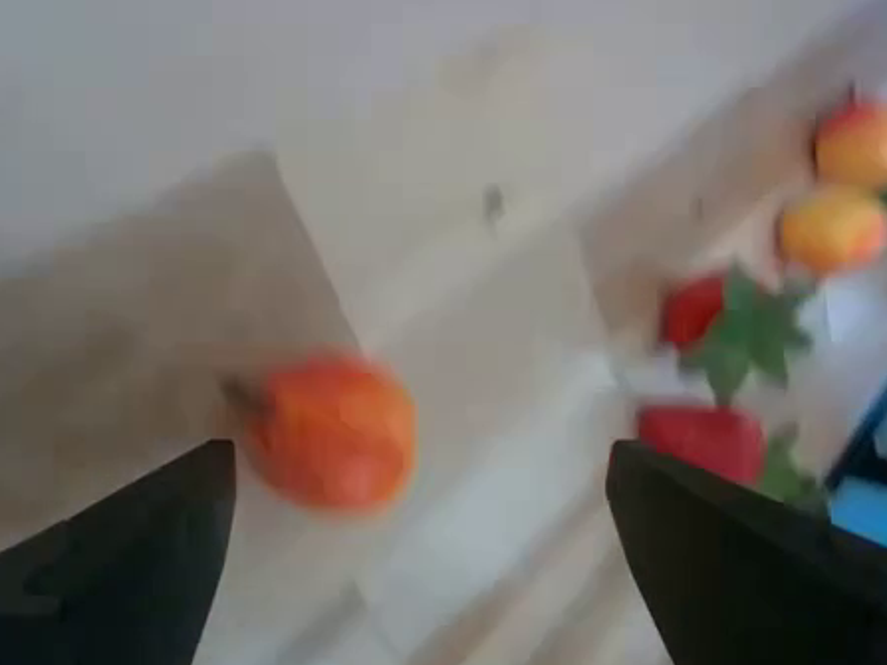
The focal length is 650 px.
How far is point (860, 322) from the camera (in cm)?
29.5
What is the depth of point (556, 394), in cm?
17.5
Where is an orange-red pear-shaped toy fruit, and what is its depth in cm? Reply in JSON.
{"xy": [328, 409], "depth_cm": 10.4}
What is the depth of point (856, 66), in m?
0.261
